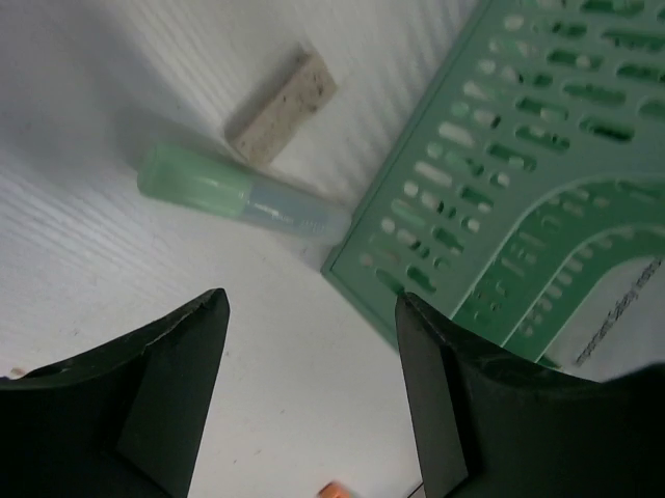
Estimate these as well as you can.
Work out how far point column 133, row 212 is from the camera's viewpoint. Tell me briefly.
Estimated at 17.8 cm.
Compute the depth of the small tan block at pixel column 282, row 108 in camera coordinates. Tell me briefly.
17.9 cm or so.
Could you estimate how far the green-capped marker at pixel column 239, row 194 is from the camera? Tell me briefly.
That's 18.4 cm.
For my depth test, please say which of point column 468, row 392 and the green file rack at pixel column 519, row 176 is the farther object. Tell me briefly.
The more distant is the green file rack at pixel column 519, row 176.
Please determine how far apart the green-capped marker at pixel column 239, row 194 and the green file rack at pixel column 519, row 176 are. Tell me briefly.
Around 12.8 cm.
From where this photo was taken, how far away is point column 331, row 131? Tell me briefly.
21.2 cm from the camera.
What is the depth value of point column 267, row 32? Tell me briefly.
Around 16.9 cm.
